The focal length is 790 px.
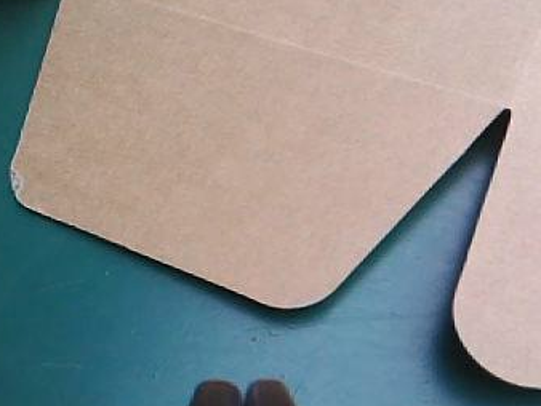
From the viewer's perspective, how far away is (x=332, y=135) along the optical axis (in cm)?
28.7

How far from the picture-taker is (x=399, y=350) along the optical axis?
0.818ft

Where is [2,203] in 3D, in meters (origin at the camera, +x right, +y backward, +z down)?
(-0.094, -0.275, 0.000)

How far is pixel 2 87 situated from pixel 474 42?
0.180 m

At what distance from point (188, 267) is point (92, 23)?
0.114m

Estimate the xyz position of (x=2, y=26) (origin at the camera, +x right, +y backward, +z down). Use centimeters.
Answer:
(-10.7, -31.5, -7.1)

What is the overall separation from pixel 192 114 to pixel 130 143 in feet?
0.084

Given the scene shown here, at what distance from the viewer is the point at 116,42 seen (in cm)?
30.8

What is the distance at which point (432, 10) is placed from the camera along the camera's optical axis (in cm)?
31.5

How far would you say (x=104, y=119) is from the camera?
0.290 meters

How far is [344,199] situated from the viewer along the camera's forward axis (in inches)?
10.80

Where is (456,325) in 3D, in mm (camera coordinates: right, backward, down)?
(58, -248, 38)

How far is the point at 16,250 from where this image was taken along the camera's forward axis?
0.872ft

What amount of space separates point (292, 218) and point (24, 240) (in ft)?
0.302

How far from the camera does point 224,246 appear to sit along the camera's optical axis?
0.265 metres

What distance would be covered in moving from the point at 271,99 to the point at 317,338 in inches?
3.68

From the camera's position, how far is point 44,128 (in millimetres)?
288

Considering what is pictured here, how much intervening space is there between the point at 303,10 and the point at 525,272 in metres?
0.134
